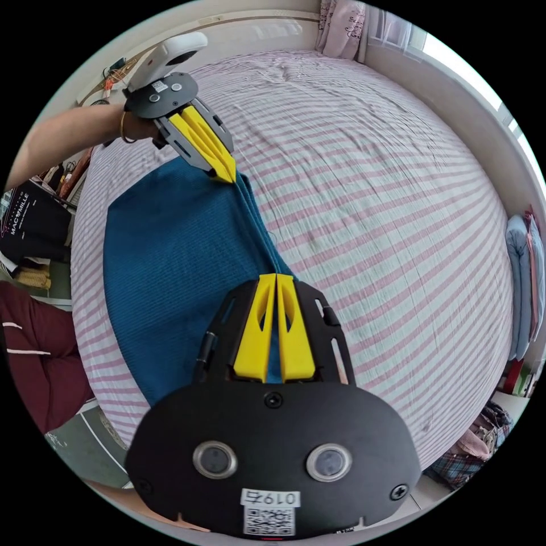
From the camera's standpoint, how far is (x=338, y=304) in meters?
0.254

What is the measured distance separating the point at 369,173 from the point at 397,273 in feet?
0.761

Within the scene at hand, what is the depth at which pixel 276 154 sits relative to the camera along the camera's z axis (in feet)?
1.047

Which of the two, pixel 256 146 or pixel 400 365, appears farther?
pixel 256 146

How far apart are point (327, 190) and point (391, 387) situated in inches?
16.19

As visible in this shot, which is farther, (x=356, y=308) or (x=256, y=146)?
(x=256, y=146)

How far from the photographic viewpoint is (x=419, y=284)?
0.235 metres

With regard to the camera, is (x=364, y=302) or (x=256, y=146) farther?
(x=256, y=146)

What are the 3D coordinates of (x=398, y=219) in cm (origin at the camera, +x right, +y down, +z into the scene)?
(25.1, -12.0, 25.7)

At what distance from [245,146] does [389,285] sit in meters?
0.480

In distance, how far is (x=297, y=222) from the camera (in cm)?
28.4

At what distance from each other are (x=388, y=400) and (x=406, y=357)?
0.307 ft

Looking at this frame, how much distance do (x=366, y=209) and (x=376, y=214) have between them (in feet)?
0.077

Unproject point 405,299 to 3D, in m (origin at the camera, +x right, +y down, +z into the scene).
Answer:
(0.241, 0.040, 0.236)

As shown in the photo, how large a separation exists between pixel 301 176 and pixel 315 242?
156mm

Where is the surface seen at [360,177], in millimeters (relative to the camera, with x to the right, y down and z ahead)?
(186, -219, 280)

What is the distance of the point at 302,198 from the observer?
290 millimetres

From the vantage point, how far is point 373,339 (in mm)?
236

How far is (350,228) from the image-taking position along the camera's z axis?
0.882 feet

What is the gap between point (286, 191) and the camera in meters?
0.298

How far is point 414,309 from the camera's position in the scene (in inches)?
9.08
